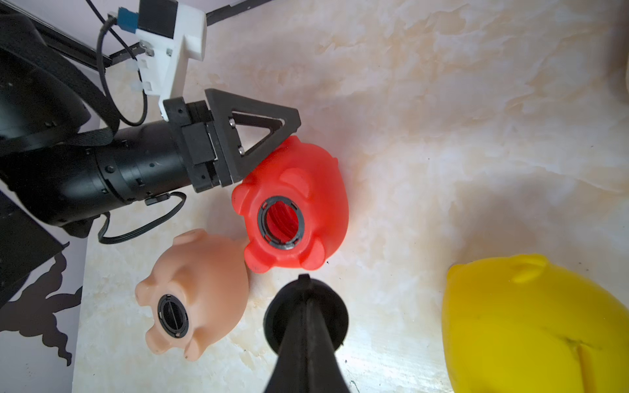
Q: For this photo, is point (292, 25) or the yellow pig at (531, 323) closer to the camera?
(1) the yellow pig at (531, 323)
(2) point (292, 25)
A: (1)
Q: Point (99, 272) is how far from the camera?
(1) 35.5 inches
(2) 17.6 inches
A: (2)
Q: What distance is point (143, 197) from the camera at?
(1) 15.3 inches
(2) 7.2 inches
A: (2)
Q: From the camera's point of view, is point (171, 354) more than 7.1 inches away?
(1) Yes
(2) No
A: (1)
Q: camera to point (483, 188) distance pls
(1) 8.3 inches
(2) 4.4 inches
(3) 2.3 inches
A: (1)
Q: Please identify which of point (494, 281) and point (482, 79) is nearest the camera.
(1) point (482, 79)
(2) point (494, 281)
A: (2)
